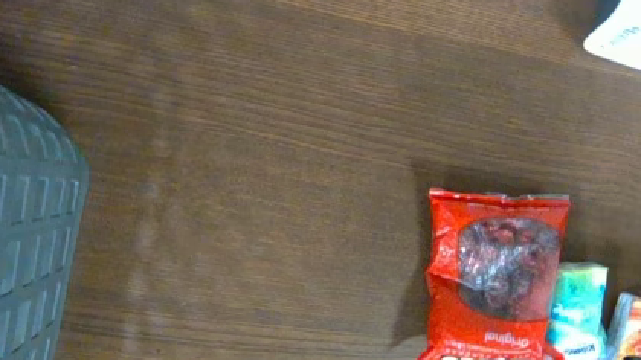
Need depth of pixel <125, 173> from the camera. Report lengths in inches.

Maybe 15.4in.

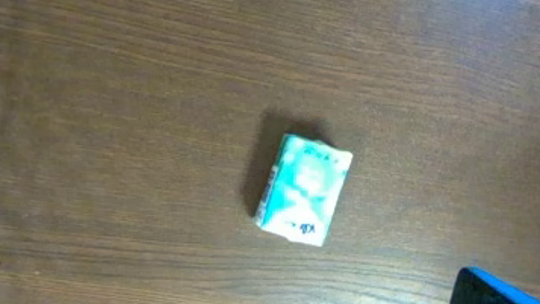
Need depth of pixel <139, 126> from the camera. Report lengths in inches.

Maybe 14.8in.

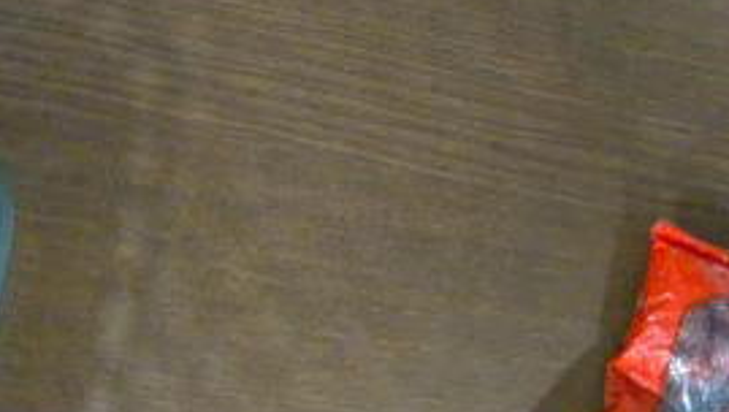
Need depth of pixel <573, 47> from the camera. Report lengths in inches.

Maybe 15.2in.

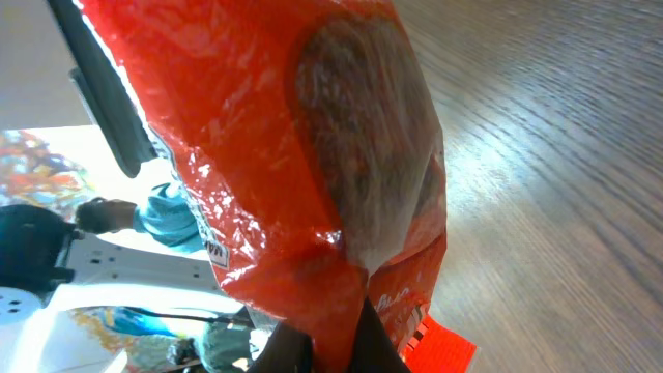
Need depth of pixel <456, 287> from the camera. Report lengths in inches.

Maybe 9.5in.

